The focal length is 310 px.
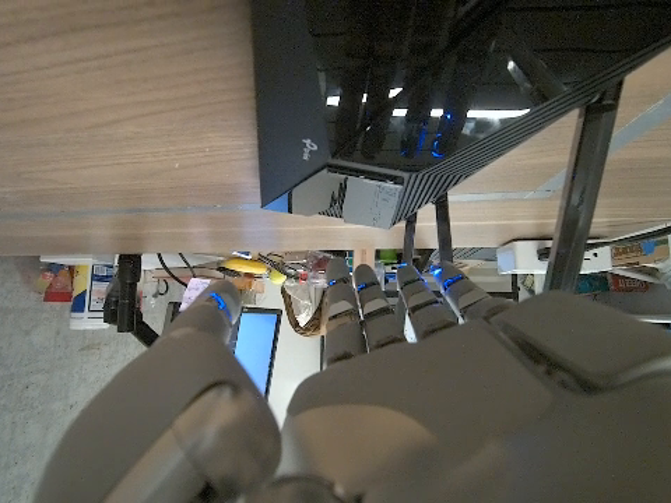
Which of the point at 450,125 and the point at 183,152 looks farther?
the point at 183,152

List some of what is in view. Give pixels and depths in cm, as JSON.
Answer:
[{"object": "flat black plastic router", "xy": [439, 98], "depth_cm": 13.3}]

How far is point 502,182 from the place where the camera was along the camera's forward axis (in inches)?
11.19

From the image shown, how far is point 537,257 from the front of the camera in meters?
0.505

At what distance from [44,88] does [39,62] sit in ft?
0.072

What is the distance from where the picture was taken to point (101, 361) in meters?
1.220

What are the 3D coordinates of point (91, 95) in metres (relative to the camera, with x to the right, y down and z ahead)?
(-0.133, -0.078, 0.169)

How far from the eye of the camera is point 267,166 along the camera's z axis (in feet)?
0.655

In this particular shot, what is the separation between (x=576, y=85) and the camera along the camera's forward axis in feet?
0.391

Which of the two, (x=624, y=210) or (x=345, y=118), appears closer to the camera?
(x=345, y=118)

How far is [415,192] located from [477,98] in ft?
0.261

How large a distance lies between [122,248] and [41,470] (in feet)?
3.189

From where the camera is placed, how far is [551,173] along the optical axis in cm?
27.0

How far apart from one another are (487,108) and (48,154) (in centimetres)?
29.6

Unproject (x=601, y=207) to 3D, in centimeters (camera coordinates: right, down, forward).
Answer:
(29.4, -4.4, 35.2)

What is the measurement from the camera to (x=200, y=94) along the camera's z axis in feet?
0.554

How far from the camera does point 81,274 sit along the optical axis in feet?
3.036

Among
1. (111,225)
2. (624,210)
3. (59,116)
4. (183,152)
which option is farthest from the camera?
(111,225)
